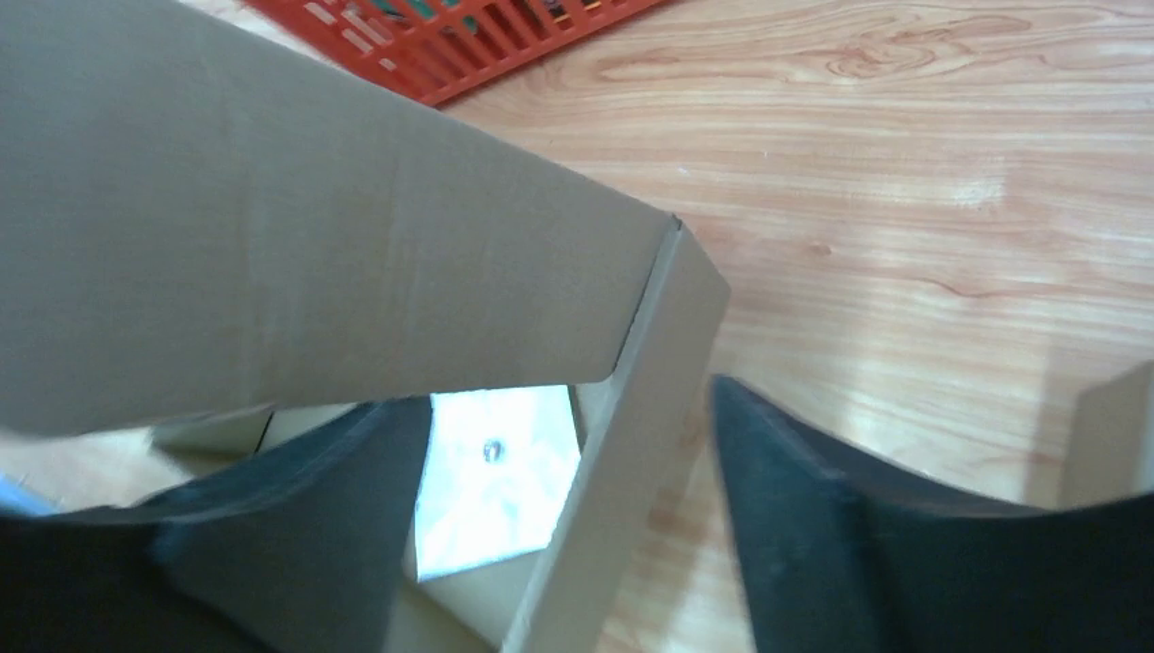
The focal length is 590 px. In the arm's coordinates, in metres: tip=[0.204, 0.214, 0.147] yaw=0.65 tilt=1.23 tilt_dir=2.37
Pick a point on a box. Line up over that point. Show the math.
Box: pixel (286, 245)
Where the gripper would land: (547, 393)
Error right in the picture ≈ -0.005 m
Error up in the picture ≈ 0.008 m
Picture right, in the arm's axes = (cos(yaw), sin(yaw)) = (cos(0.65), sin(0.65)) = (0.796, 0.605)
Picture up, in the arm's axes = (-sin(yaw), cos(yaw)) = (-0.605, 0.796)
Move = error right × picture right + error up × picture up = -0.005 × (0.796, 0.605) + 0.008 × (-0.605, 0.796) = (-0.009, 0.003) m
Goal = tip + move = (0.204, 0.214) + (-0.009, 0.003) = (0.195, 0.217) m
Length of the move = √((-0.009)² + 0.003²) = 0.009 m
Lined up before the move (within 0.02 m)? 0.009 < 0.02, so yes
